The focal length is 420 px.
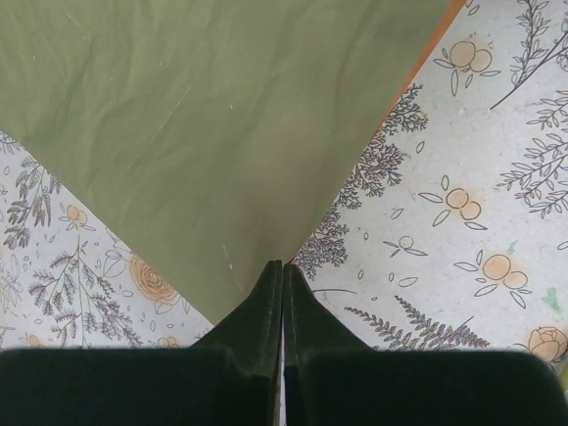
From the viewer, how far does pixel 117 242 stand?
275 mm

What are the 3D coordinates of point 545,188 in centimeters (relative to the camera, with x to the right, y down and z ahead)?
(10.9, -1.0, 17.2)

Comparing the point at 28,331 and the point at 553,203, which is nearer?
the point at 553,203

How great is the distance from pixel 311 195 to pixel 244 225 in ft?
0.142

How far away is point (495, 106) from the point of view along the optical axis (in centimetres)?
17.1

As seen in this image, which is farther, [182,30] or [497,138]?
[182,30]

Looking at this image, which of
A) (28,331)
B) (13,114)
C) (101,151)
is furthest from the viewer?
(28,331)

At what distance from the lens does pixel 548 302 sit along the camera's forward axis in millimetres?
185

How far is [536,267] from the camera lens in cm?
18.3

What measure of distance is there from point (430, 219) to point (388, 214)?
1.9 centimetres

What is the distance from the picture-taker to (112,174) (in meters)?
0.253

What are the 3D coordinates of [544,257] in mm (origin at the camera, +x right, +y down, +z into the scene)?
(114, 19, 180)

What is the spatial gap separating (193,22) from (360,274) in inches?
5.90

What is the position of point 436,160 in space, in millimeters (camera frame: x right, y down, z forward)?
(68, -23, 185)

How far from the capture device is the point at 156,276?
0.889ft

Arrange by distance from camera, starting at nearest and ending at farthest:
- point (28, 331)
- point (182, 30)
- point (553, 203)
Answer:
point (553, 203) < point (182, 30) < point (28, 331)

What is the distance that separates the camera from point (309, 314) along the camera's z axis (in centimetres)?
9.6

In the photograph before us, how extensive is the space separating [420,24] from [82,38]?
0.182 meters

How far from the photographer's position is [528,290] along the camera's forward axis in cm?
18.7

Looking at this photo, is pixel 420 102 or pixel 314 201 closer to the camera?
pixel 420 102

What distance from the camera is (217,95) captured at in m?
0.209

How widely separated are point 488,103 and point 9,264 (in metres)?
0.346

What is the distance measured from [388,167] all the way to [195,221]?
110 millimetres
